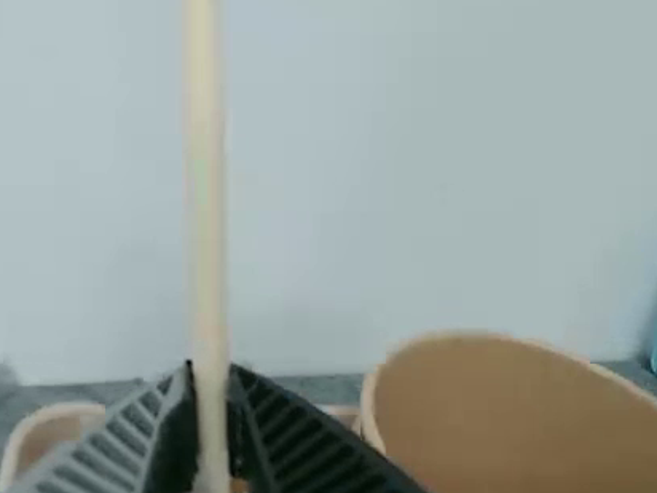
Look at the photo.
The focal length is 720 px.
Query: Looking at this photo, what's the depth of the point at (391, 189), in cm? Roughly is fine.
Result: I'd estimate 43 centimetres.
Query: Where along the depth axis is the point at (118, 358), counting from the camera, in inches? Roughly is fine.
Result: Around 17 inches.
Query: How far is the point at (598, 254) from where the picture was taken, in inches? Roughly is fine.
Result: Somewhere near 20 inches.
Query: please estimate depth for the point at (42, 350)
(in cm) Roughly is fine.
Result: Estimated at 41 centimetres.
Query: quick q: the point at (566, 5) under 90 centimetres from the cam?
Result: yes
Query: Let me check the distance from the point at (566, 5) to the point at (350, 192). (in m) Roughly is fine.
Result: It's about 0.15 metres.
